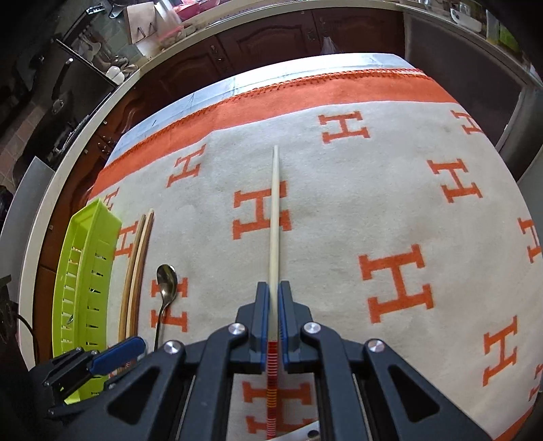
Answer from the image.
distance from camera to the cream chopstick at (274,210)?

Estimated at 151 mm.

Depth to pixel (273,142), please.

Around 188 mm.

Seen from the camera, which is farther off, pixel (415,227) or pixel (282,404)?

I'd go with pixel (415,227).

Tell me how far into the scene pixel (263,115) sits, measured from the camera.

Roughly 212 mm.

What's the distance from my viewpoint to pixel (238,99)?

The depth is 243 mm.

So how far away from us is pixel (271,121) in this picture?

204 mm, roughly.

